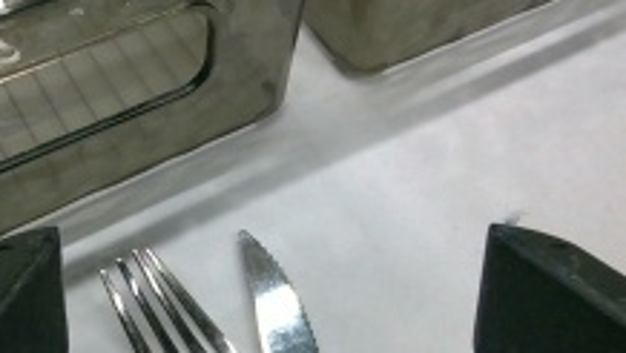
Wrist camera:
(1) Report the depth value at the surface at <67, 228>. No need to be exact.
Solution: The surface at <67, 228> sits about 0.18 m away.
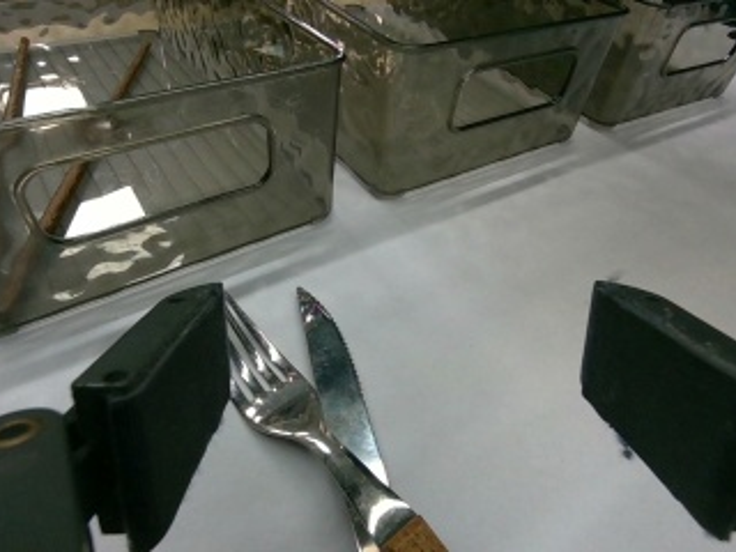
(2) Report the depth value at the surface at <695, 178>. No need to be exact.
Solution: The surface at <695, 178> sits about 0.30 m away.
